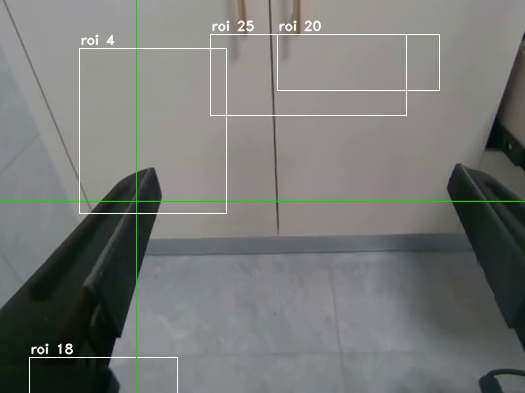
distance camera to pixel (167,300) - 902 millimeters.
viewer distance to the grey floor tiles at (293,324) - 837 millimeters.
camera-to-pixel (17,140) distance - 673 millimeters.
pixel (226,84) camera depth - 673 millimeters.
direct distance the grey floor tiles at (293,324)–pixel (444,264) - 422 millimeters.
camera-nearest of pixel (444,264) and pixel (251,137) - Pixel (251,137).
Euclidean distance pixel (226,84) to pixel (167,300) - 515 millimeters.
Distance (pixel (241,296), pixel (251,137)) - 382 millimeters.
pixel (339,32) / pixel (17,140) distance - 569 millimeters.
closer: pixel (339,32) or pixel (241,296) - Pixel (339,32).
